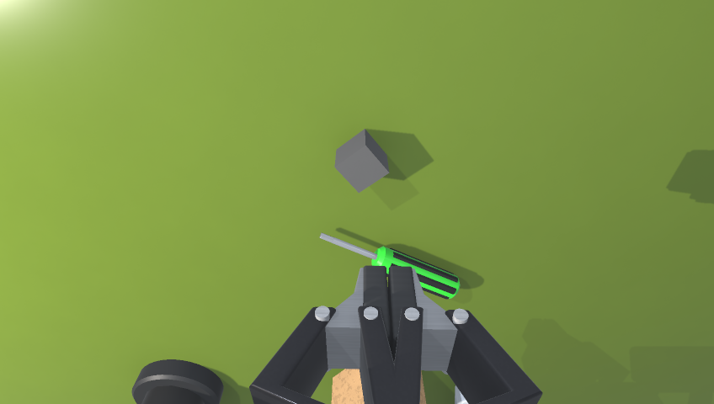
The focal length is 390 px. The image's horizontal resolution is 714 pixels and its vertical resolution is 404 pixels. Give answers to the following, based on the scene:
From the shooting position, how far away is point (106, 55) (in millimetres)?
233

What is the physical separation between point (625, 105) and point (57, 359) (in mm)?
555

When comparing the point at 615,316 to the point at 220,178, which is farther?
the point at 615,316

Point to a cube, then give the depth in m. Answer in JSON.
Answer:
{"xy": [361, 161], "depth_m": 0.245}

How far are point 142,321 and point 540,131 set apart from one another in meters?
0.379

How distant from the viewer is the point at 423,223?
304 mm

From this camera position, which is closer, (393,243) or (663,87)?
(663,87)

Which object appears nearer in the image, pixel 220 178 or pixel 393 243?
pixel 220 178

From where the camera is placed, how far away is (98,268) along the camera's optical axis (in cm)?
33.1

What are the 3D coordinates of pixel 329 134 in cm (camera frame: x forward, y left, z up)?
(26.2, 1.8, 4.5)

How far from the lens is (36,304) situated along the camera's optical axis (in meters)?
0.356

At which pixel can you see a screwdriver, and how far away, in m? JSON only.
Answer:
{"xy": [425, 270], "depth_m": 0.311}

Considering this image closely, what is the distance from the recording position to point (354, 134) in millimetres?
262

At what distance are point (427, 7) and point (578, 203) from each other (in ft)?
0.604

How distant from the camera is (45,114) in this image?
0.832 feet

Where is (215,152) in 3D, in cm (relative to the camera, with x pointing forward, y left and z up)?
(26.9, 9.7, 3.4)

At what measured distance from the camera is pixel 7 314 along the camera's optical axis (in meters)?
0.364

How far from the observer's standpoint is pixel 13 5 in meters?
0.217

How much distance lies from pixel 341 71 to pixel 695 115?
0.232 meters
